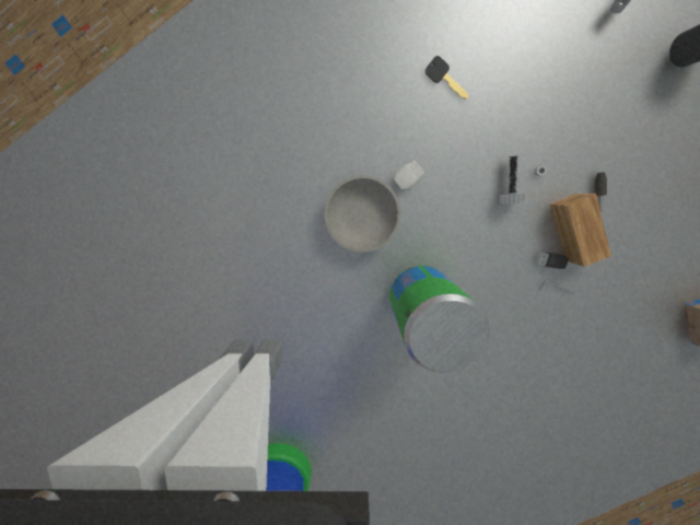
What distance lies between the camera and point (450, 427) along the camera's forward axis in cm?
41.2

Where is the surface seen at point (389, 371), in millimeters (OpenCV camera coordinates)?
(51, 139, 393)

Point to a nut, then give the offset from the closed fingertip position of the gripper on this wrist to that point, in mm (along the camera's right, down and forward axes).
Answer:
(543, 171), offset (249, -137, 201)

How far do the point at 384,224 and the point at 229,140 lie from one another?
0.190m

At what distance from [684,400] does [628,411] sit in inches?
2.82

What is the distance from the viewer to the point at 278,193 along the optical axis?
0.342 m

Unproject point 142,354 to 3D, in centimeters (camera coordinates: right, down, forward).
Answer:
(-26.1, 11.6, 38.7)

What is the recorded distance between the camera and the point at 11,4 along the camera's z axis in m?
0.967

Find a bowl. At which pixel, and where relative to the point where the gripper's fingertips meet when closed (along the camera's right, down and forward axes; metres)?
(362, 213), offset (0.054, -0.092, 0.210)

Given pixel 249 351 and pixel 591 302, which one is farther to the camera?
pixel 591 302

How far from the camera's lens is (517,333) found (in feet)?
1.249

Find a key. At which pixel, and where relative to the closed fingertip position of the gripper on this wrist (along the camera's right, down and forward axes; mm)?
(442,73), offset (133, -229, 179)

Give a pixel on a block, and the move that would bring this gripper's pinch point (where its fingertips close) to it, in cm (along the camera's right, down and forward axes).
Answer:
[581,229], offset (28.2, -7.3, 18.9)

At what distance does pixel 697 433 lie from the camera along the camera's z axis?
0.415m

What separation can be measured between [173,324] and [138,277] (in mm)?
69

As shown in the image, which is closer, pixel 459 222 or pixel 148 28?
pixel 459 222

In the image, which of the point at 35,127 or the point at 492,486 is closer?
the point at 35,127

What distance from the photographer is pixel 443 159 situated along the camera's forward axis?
0.334 m

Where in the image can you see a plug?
(408,175)

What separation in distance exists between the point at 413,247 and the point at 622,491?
47.1 centimetres

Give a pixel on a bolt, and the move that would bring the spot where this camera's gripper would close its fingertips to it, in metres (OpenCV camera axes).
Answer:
(512, 182), offset (0.211, -0.122, 0.191)

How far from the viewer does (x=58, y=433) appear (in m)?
0.414

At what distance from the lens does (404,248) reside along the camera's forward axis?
35.6 cm
